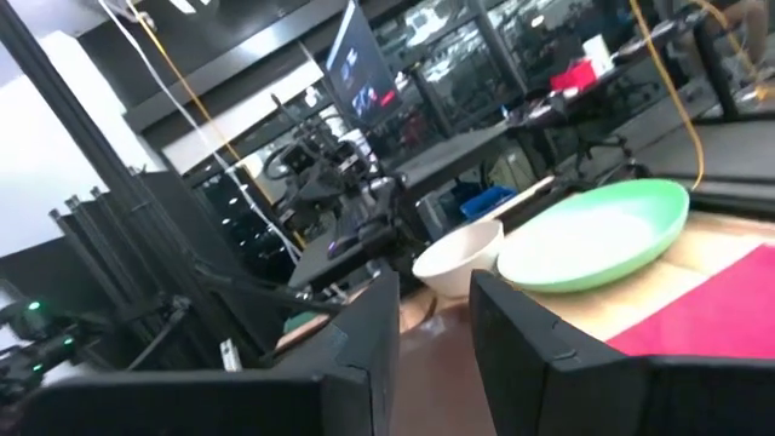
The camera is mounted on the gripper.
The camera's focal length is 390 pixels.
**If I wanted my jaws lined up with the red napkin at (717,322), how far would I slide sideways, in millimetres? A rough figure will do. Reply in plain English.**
Estimate: 256 millimeters right.

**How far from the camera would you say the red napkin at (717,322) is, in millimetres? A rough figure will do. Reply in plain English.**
About 322 millimeters from the camera.

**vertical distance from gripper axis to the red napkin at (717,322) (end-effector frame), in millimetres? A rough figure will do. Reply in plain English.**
Nudge it 138 millimeters down.

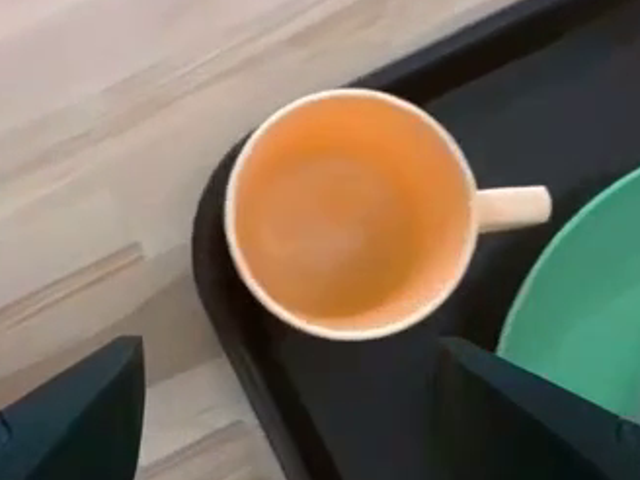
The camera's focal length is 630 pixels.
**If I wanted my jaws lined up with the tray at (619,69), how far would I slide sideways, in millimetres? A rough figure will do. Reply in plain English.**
Estimate: 173 millimeters right.

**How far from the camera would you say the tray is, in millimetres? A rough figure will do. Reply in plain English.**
About 304 millimeters from the camera.

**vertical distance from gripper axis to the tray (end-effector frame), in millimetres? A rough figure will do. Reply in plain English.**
Nudge it 39 millimeters up.

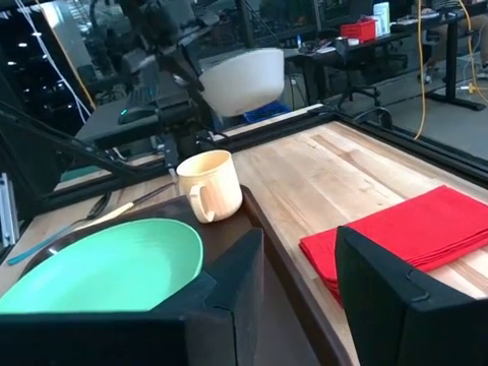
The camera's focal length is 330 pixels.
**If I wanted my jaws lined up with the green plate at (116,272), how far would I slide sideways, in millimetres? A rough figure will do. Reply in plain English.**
Estimate: 218 millimeters left.

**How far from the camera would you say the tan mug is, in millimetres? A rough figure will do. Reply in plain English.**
About 476 millimeters from the camera.

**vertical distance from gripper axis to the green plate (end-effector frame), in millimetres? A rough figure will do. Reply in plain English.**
Nudge it 217 millimeters down.

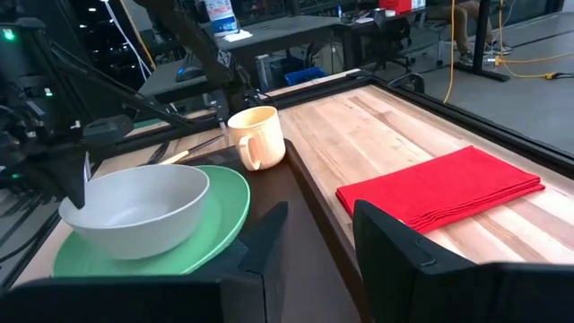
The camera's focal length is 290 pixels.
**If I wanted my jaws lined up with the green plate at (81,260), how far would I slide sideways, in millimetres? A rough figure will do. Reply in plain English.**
Estimate: 278 millimeters left.

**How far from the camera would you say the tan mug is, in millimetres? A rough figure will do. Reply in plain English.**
About 473 millimeters from the camera.

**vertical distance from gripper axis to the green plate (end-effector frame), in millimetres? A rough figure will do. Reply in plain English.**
Nudge it 188 millimeters down.

